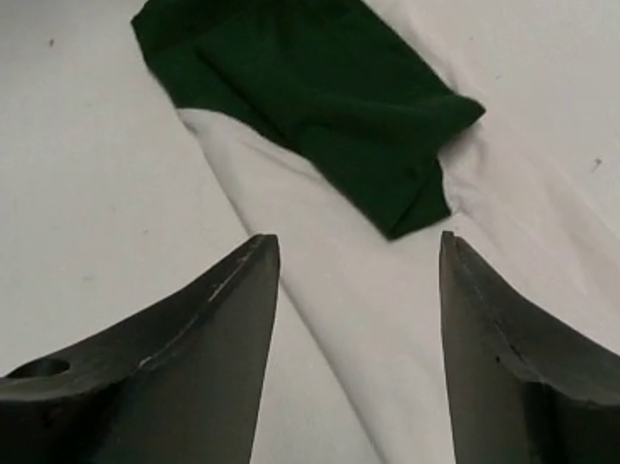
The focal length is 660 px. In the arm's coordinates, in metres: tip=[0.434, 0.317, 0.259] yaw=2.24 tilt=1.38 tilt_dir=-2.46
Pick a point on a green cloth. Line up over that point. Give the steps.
Green cloth: at (279, 51)
Going straight down, the gripper lands at: (402, 413)
Error right in the image ≈ -0.082 m
Error up in the image ≈ 0.229 m
Image right, in the arm's axes = (cos(yaw), sin(yaw)) = (cos(2.24), sin(2.24)) = (-0.620, 0.784)
Image up, in the arm's axes = (-sin(yaw), cos(yaw)) = (-0.784, -0.620)
Move = error right × image right + error up × image up = -0.082 × (-0.620, 0.784) + 0.229 × (-0.784, -0.620) = (-0.129, -0.206) m
Goal = tip + move = (0.434, 0.317) + (-0.129, -0.206) = (0.305, 0.111) m
Length of the move = √((-0.129)² + (-0.206)²) = 0.243 m
Lined up before moving (within 0.02 m)? 0.243 ≥ 0.02, so no
